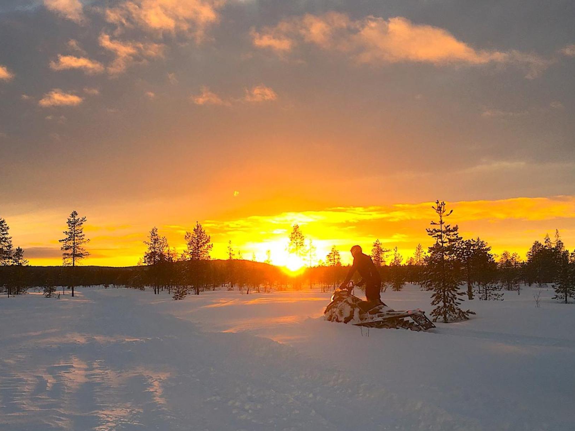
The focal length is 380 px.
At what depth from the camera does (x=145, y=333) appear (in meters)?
16.9

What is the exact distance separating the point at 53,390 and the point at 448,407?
25.5 ft

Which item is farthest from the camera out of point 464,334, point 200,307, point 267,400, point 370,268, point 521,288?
point 521,288

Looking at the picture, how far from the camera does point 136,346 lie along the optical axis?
13.5 m

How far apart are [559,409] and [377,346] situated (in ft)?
16.4

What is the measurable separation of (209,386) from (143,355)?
463 cm

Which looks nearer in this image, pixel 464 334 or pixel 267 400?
pixel 267 400

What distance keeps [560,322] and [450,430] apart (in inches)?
595

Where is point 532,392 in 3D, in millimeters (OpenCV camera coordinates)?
(4504, 3285, 7326)

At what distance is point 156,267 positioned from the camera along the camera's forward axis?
71.9m

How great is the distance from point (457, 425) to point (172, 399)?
16.3 ft

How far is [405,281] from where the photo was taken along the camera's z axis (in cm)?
7395

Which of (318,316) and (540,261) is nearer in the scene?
(318,316)

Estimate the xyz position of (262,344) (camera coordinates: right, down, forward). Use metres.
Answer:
(-0.80, 4.04, 11.92)

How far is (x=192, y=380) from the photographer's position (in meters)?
8.70

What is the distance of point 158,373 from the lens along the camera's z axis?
955 cm

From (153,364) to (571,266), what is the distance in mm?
52620

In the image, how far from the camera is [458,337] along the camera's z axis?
12.7 m

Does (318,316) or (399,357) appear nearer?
(399,357)

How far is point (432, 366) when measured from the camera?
8.88 m

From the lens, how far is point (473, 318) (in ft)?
63.5

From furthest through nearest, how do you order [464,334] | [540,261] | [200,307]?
[540,261] → [200,307] → [464,334]

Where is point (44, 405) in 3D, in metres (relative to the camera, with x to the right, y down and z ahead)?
(-4.47, 3.50, 6.84)
